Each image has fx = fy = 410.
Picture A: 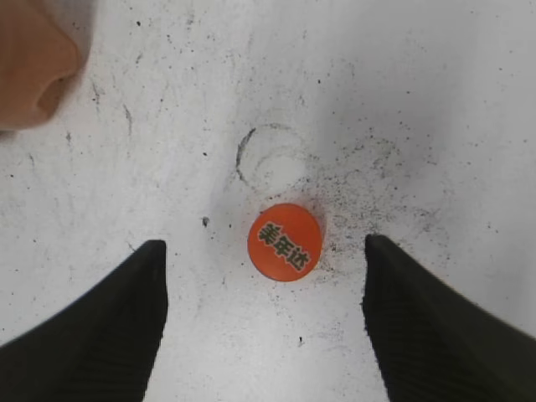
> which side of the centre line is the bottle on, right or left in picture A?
left
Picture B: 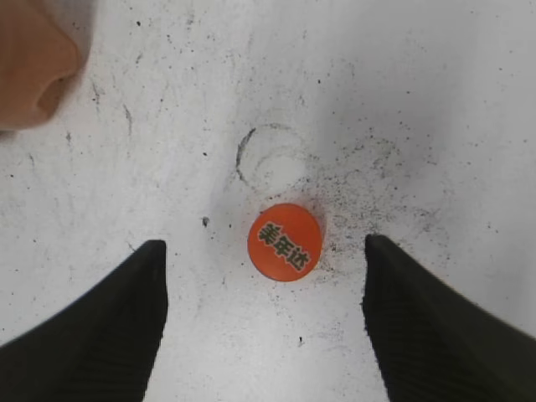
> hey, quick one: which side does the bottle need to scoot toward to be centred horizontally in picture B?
right
